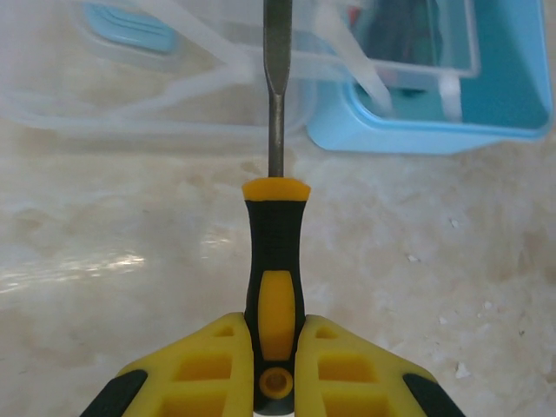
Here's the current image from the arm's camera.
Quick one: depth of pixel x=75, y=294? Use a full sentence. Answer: Pixel x=75, y=294 has a depth from the camera of 19.2 cm.
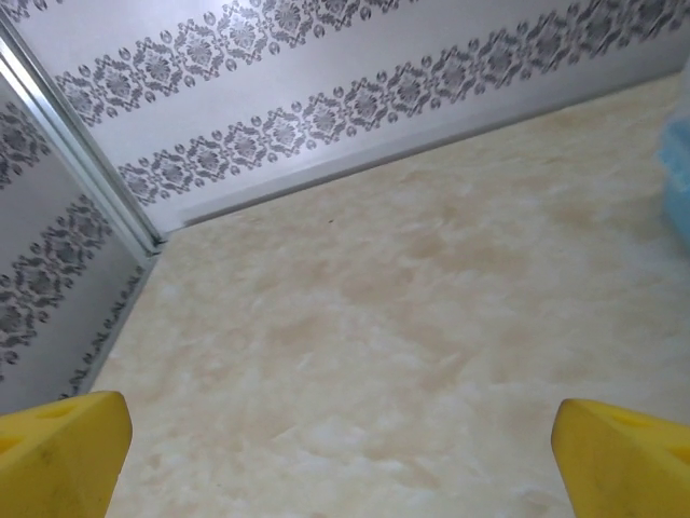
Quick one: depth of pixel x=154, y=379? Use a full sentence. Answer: Pixel x=154, y=379 has a depth from the camera of 39.3 cm.
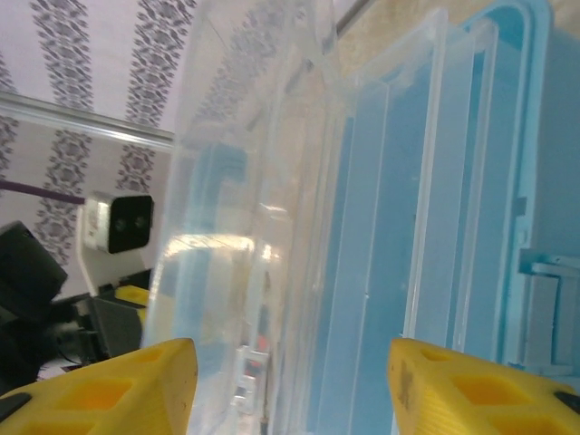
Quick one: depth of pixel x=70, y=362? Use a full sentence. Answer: Pixel x=70, y=362 has a depth from the camera of 26.5 cm.
